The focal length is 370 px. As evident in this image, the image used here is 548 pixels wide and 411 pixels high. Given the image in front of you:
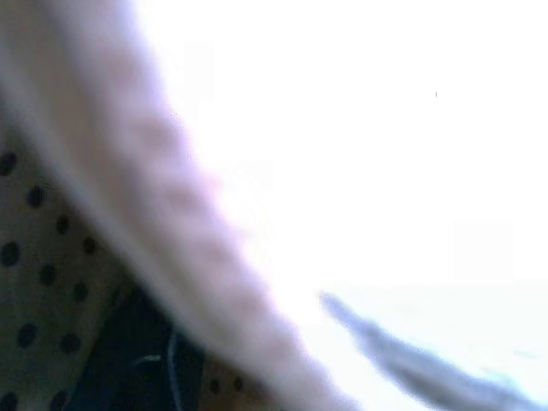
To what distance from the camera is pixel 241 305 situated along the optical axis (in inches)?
2.67

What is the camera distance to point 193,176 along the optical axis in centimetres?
6.9

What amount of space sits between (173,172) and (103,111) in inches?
0.64

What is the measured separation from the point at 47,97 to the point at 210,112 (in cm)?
3.2

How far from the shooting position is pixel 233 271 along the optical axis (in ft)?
0.224

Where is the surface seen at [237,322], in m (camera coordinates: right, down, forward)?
(-0.007, 0.022, 0.068)

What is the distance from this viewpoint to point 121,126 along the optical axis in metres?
0.065

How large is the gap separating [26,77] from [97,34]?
15 mm

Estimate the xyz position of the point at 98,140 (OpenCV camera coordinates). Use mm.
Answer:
(-31, -12, 65)

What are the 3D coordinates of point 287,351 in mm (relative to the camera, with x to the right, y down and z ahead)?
(3, 28, 69)

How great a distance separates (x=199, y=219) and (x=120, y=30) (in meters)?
0.037

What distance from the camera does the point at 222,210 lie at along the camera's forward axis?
0.231ft

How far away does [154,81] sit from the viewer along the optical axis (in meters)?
0.067

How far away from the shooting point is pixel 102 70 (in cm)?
6.4

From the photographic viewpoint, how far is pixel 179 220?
0.067 metres

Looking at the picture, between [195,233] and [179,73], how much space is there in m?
0.031

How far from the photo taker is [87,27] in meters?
0.063

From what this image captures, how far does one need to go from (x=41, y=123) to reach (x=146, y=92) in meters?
0.020
